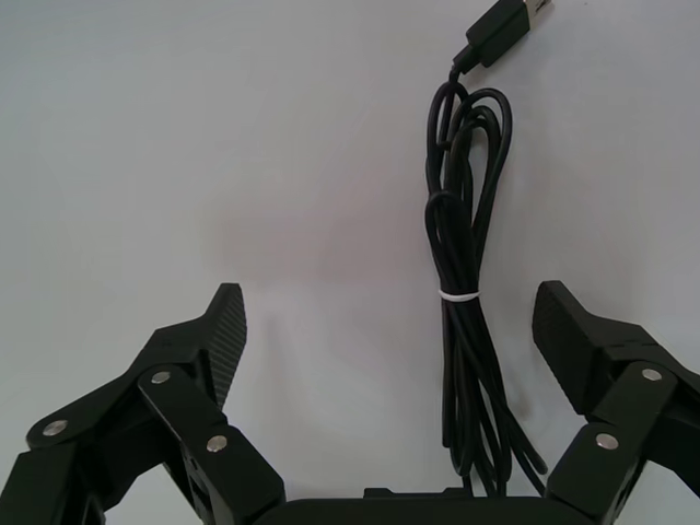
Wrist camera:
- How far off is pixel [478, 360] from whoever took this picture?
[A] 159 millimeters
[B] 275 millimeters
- [A]
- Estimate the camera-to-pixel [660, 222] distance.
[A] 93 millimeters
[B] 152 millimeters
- [B]
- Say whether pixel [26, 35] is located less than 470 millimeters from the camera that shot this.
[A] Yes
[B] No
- [A]
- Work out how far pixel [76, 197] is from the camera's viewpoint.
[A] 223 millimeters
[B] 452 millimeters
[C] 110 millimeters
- [A]
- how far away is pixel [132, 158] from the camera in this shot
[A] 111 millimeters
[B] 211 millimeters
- [B]
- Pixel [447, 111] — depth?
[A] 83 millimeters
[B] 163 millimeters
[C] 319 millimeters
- [B]
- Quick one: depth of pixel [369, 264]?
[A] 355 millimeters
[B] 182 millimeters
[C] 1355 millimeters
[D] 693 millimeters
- [B]
